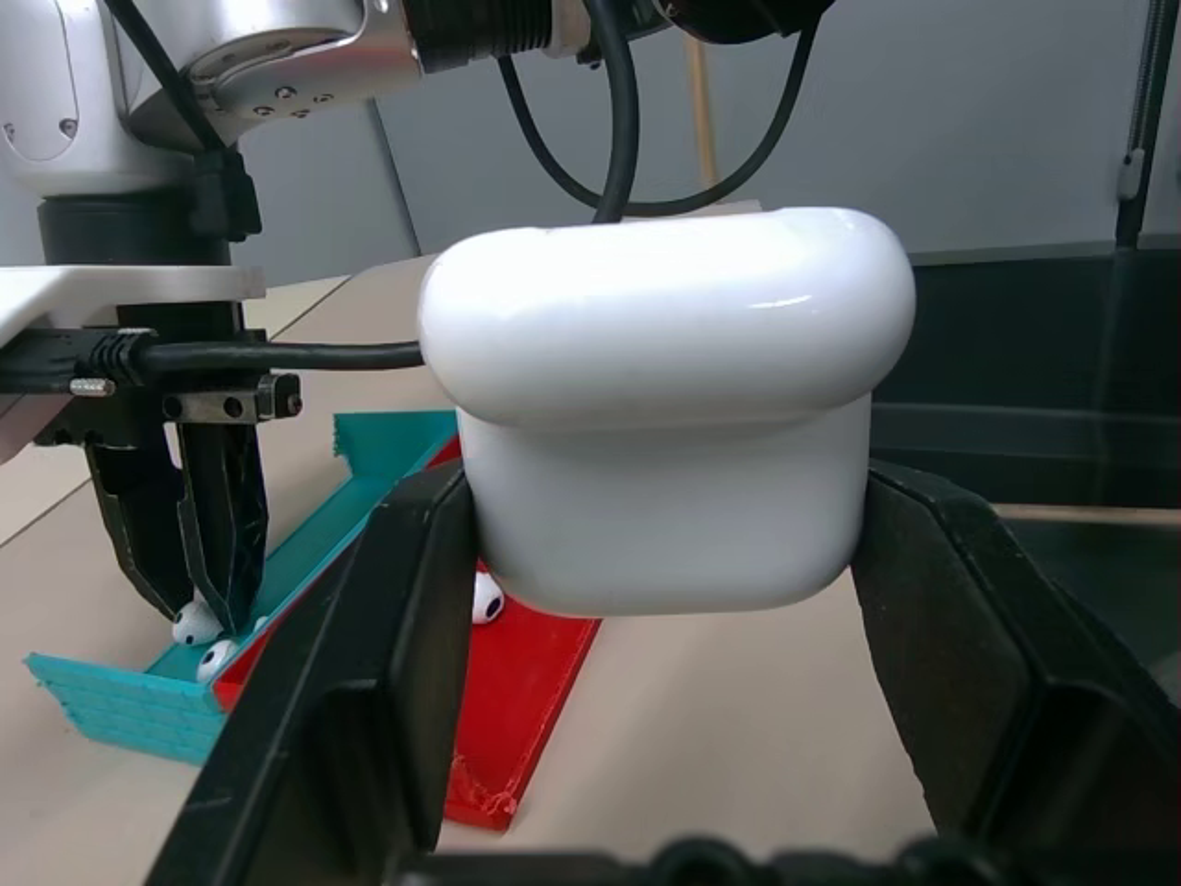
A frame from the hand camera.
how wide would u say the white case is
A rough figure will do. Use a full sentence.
Side to side, the width of the white case is about 2 in.
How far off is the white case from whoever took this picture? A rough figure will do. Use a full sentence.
The camera is separated from the white case by 3 in.
